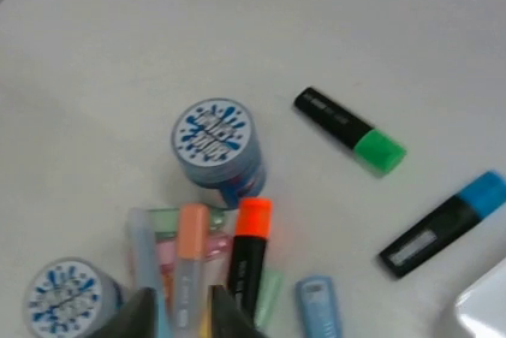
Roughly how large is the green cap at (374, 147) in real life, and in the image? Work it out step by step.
Physical span ≈ 3.4 cm
Opposite edges: (362, 138), (396, 164)
Span in the image = √((396 − 362)² + (164 − 138)²) = 43 px
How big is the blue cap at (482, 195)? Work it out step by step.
Physical span ≈ 3.2 cm
Opposite edges: (471, 206), (504, 178)
Span in the image = √((504 − 471)² + (206 − 178)²) = 43 px
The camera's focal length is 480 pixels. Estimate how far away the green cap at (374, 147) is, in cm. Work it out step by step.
Distance = focal length × physical span ÷ span in the image = 480 × 3.4 ÷ 43 = 38.0 cm
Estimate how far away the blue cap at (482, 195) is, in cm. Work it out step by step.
Distance = focal length × physical span ÷ span in the image = 480 × 3.2 ÷ 43 = 35.7 cm
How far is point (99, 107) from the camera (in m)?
0.479
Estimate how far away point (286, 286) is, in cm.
36.5
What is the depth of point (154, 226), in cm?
39.7
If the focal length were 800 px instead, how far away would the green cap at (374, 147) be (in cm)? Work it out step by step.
Distance = focal length × physical span ÷ span in the image = 800 × 3.4 ÷ 43 = 63.3 cm
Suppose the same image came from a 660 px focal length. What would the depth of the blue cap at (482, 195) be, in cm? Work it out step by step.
Distance = focal length × physical span ÷ span in the image = 660 × 3.2 ÷ 43 = 49.1 cm
